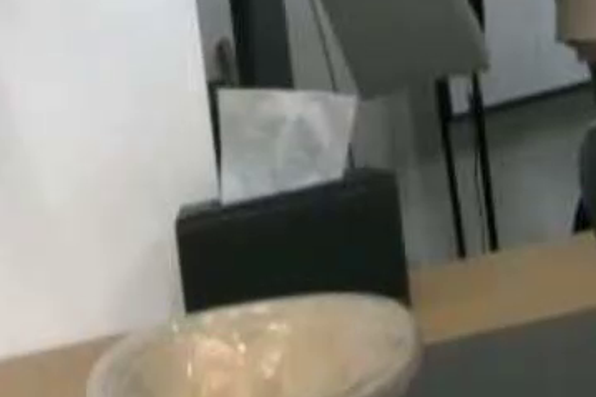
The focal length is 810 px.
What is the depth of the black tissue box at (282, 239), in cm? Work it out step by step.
Actual span ~ 19.3 cm
Endpoints: (178, 244), (402, 235)
Span in pixels = sqrt((402 - 178)**2 + (244 - 235)**2) = 224 px
Depth = focal length * actual span / span in pixels = 810 * 19.3 / 224 = 69.8 cm
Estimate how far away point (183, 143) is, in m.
0.896
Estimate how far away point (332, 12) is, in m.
2.350
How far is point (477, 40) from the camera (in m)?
1.887
